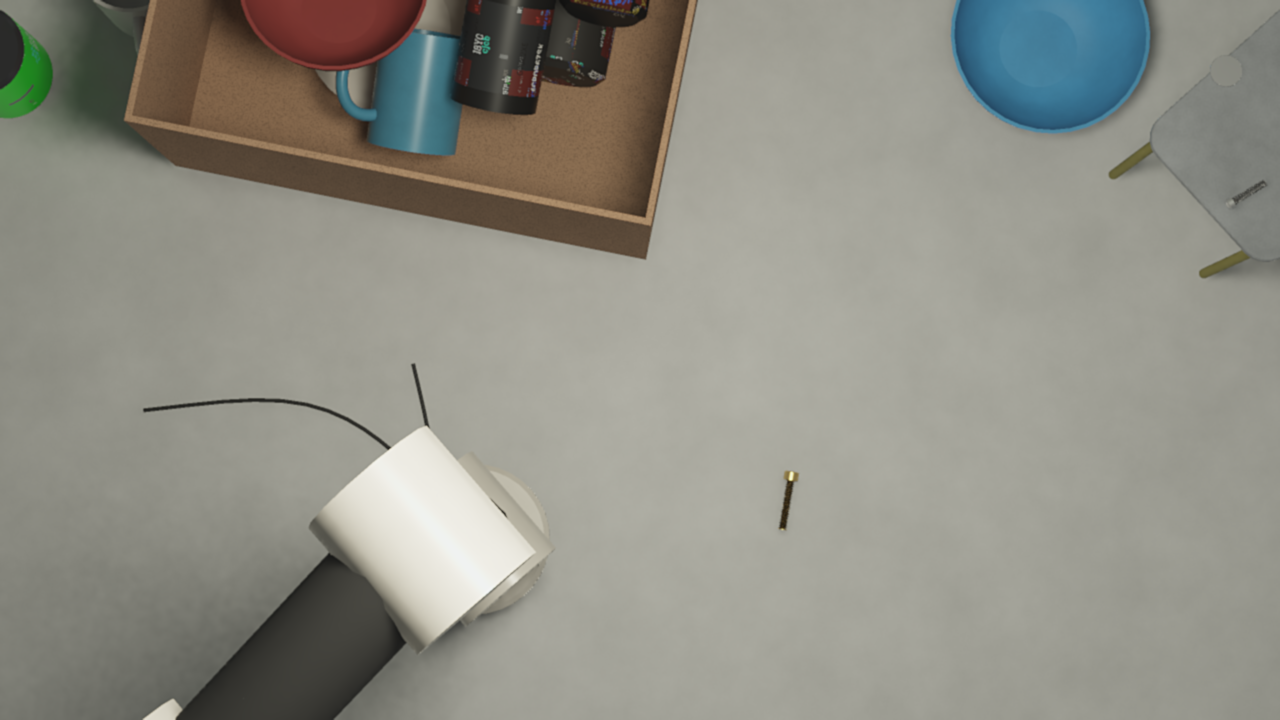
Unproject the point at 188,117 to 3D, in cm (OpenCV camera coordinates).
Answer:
(-37.4, -20.1, 205.0)

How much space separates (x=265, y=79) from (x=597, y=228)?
34.2 centimetres

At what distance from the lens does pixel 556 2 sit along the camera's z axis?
1.99 meters

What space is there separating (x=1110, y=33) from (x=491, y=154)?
52.6 cm

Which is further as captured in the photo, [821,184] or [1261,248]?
[821,184]

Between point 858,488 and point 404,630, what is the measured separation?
2.212 feet

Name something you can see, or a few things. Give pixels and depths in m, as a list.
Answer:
- mug [412,96]: 1.973 m

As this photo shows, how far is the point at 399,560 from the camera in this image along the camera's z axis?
1438 millimetres

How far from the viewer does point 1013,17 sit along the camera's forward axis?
2.08m

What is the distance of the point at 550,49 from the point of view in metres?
1.98

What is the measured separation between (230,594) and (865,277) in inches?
23.12

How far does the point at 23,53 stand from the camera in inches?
77.12

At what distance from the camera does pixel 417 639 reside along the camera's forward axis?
145.3cm

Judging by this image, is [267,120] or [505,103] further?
[267,120]

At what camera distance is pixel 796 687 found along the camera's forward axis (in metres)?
2.04

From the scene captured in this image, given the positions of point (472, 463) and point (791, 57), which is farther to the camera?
point (791, 57)

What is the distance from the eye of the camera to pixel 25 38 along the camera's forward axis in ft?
6.47

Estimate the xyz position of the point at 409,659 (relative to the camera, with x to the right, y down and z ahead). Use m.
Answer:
(-0.189, 0.246, 2.032)
